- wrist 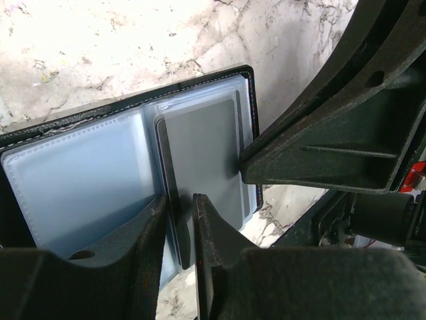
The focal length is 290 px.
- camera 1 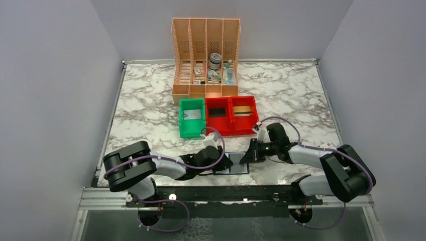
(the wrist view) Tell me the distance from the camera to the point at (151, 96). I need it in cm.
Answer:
13.8
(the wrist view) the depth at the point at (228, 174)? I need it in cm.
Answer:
17.9
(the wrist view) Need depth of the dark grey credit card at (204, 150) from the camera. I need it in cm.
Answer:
16.0
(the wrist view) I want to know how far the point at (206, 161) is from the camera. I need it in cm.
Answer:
16.3
